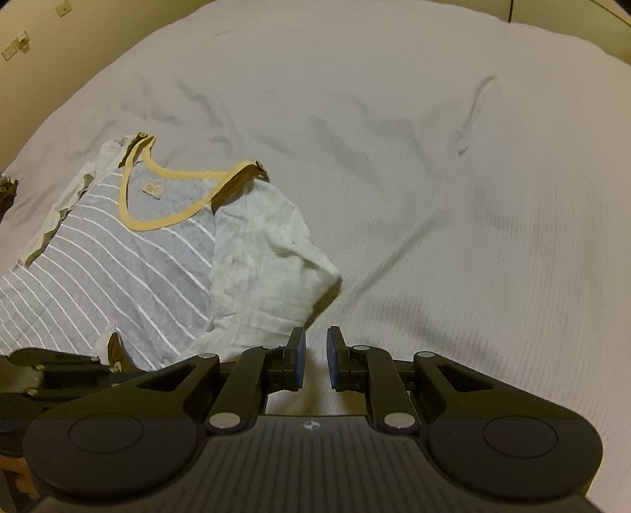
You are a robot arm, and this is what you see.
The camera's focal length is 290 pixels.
Tell me the distance from the camera to the spot at x=115, y=323. Answer in inches. Return JSON.
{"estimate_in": 9}

Does the spot at x=161, y=171 appear closer to the camera than the spot at x=334, y=313 in this picture? Return JSON.
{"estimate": false}

Which is nearer to the camera, would you say: the spot at x=72, y=244 or the spot at x=352, y=326? Return JSON.
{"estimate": "spot at x=352, y=326"}

Taking 5 inches as the threshold, is the spot at x=143, y=178 beyond it from the camera? Return JSON.
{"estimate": true}

